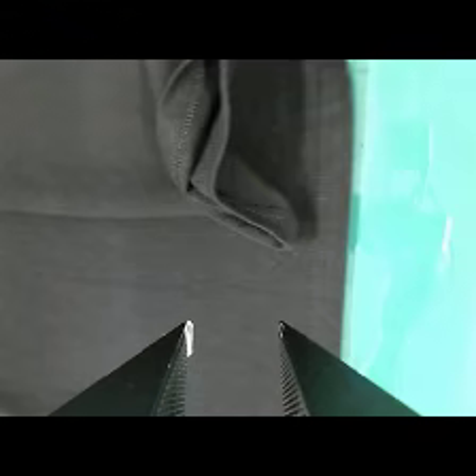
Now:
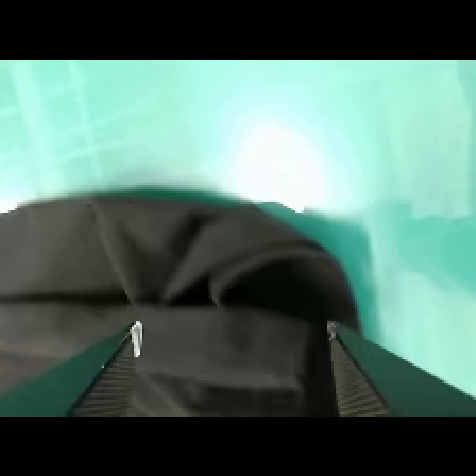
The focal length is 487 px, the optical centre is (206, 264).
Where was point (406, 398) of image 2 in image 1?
on the gripper
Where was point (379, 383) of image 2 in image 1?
on the gripper
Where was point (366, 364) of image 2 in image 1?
on the gripper
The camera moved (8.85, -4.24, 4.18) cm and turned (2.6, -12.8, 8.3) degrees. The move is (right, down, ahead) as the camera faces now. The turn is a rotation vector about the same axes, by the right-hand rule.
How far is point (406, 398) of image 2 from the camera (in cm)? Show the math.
Match in image 1: it moves with the camera, so can't triangulate
Estimated depth: about 11.7 cm
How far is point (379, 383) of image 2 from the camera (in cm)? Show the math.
Match in image 1: it moves with the camera, so can't triangulate
Estimated depth: about 13.1 cm
